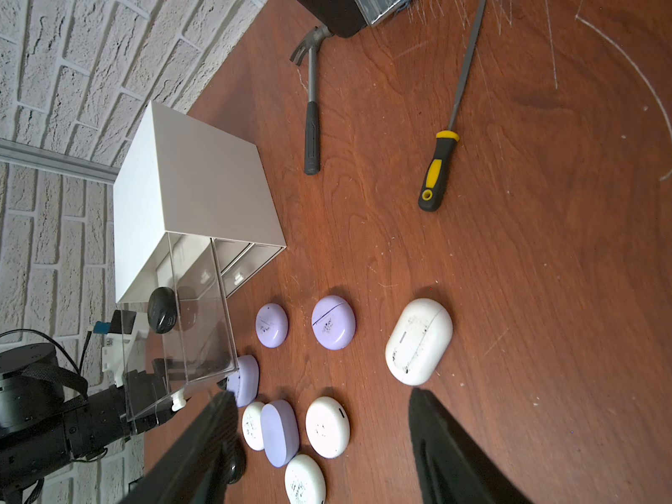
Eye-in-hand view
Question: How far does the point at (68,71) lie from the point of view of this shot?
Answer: Roughly 19.8in.

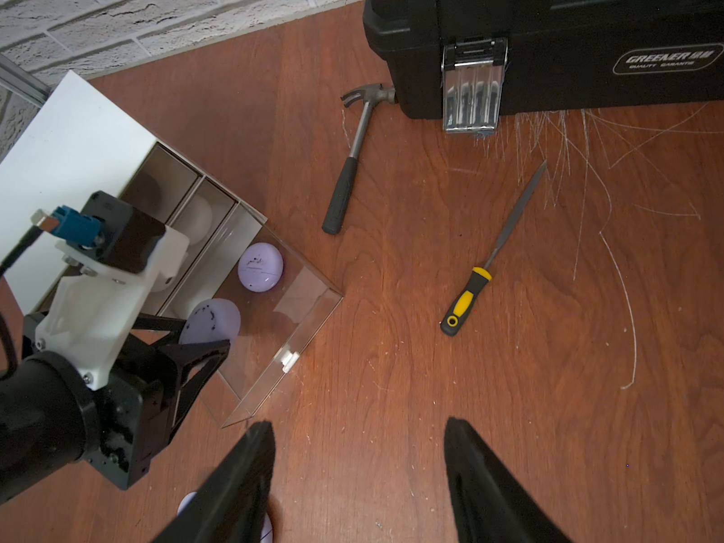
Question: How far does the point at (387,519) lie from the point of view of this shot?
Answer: Roughly 9.9in.

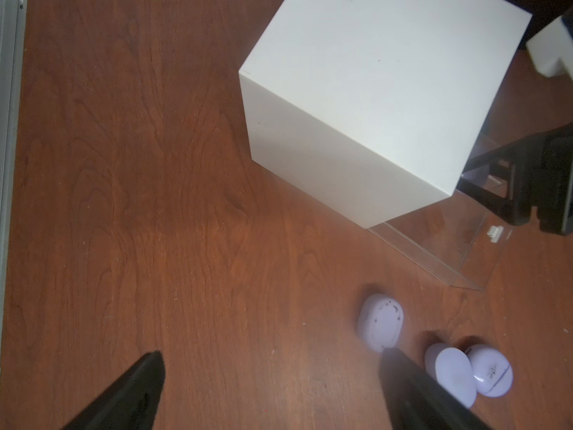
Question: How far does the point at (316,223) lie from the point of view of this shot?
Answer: Roughly 12.0in.

